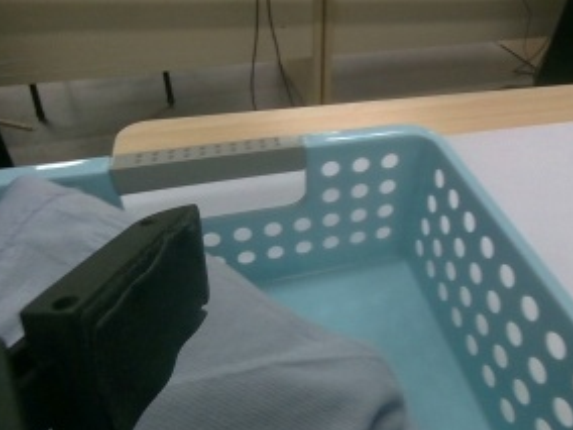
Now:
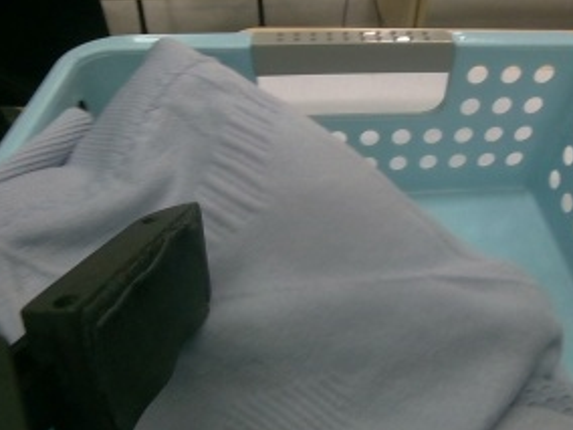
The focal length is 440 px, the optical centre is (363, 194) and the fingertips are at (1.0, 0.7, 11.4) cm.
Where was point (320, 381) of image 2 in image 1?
out of view
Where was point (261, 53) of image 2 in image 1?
[120, 176]
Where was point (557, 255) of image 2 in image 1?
[430, 316]
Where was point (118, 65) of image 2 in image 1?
out of view
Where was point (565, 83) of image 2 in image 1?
[411, 166]
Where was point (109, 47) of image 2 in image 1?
out of view
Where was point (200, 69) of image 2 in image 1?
[59, 203]
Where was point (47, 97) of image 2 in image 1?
out of view
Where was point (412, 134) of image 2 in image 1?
[283, 225]
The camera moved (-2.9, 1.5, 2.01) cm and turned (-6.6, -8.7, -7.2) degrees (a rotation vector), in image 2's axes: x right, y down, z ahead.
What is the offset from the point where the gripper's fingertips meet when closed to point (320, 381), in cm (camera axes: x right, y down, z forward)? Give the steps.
Same point in image 1: out of view, so can't triangulate
Depth ≈ 10.7 cm
Right of the camera = (x - centre x) · depth / focal length = (320 - 363) · 10.7 / 440 = -1.0 cm
Down from the camera = (y - centre y) · depth / focal length = (381 - 194) · 10.7 / 440 = 4.5 cm
Offset = (right, down, depth) - fingertips = (-1.0, 4.5, 10.7) - (1.0, 0.7, 11.4) = (-2.0, 3.8, -0.7) cm
Between the fingers? no
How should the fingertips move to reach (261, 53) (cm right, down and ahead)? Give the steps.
Same point in image 1: (120, 176)
Lens distortion: small
Without the rotation = (120, 176) rotated by (6.6, 8.7, 7.2) degrees = (205, 103)
Disparity in x = 205 - 261 = -56 px
Pixels from centre = 205 - 363 = -158 px
Depth = (focal length · move right - pixels from centre · move ahead) / disparity = (440 · (-2.9) - (-158) · 2.01) / (-56) = (-1276 - (-317.58)) / (-56) = -958.42 / (-56) = 17.1 cm
Right of the camera = (x - centre x) · depth / focal length = (261 - 363) · 17.1 / 440 = -4.0 cm
Down from the camera = (y - centre y) · depth / focal length = (53 - 194) · 17.1 / 440 = -5.5 cm
Offset = (right, down, depth) - fingertips = (-4.0, -5.5, 17.1) - (1.0, 0.7, 11.4) = (-5.0, -6.2, 5.7) cm
Between the fingers? no
